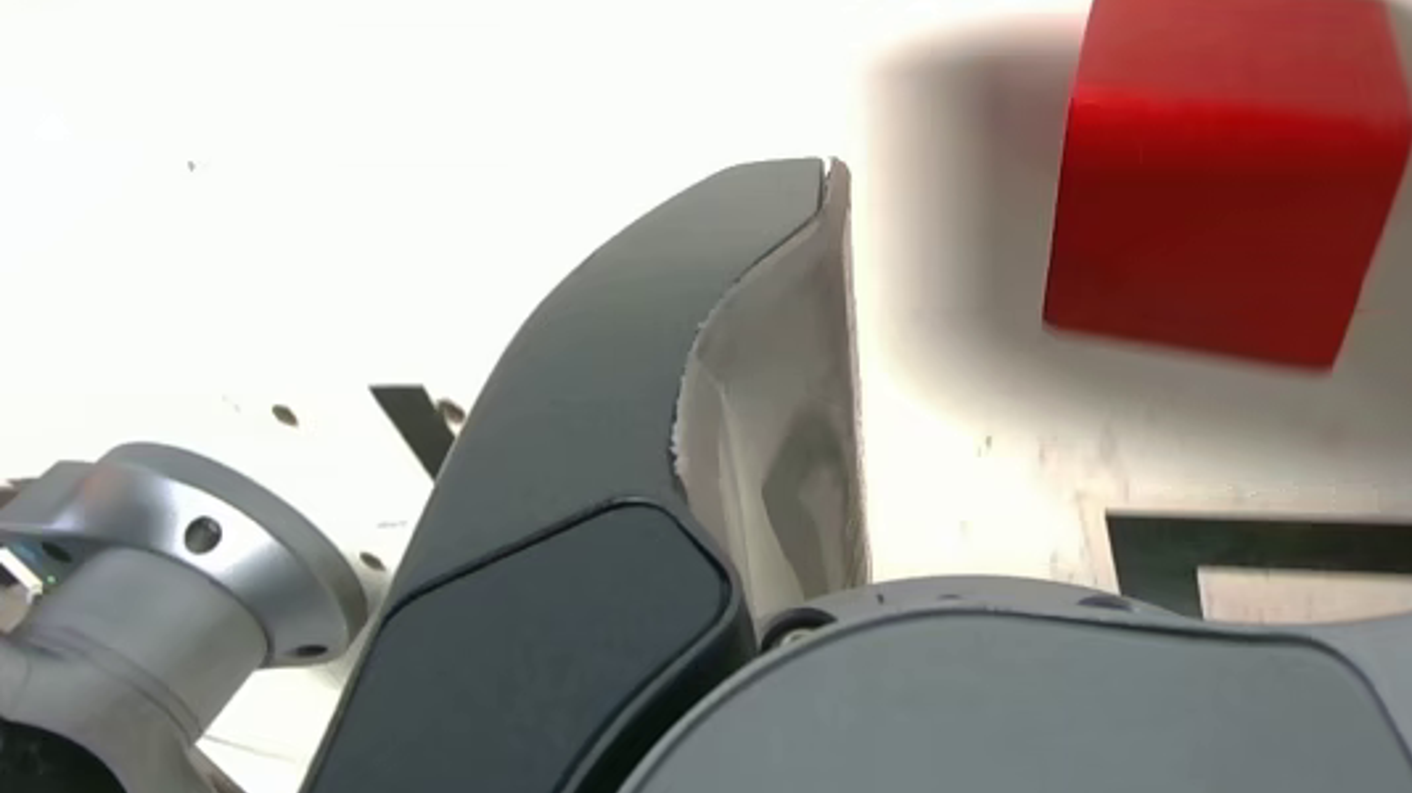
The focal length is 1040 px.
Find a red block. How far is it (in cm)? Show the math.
Location: (1244, 122)
Edges: (1066, 138), (1396, 190)
Size in pixels = sqrt((1396 - 1066)**2 + (190 - 138)**2) = 334 px
Real size ~ 3.7 cm
Depth = focal length * real size / size in pixels = 1040 * 3.7 / 334 = 11.5 cm
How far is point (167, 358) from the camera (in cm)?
30.3
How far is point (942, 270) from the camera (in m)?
0.203
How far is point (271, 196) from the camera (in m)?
0.247
